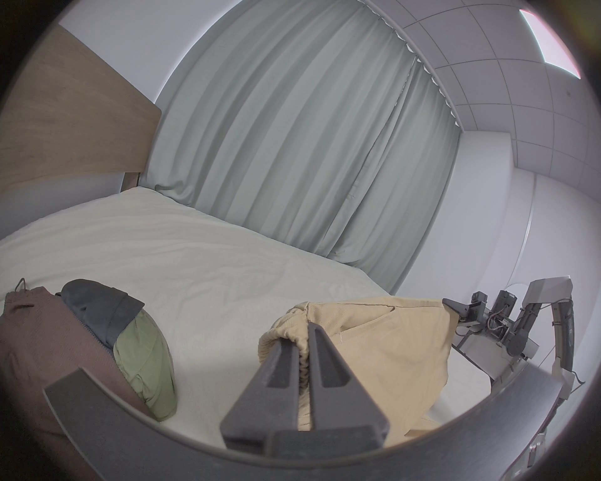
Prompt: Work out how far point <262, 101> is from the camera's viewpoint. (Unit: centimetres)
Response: Its depth is about 80.4 centimetres.

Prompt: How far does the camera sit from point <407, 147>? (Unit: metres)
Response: About 1.242 metres from the camera.

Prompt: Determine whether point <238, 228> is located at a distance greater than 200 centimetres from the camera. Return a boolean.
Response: False

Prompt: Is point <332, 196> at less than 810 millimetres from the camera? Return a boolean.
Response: False

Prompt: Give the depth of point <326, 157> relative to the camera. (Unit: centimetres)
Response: Somewhere near 106.6 centimetres.

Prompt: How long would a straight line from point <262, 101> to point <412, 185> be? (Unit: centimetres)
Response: About 154.5 centimetres, straight-line.

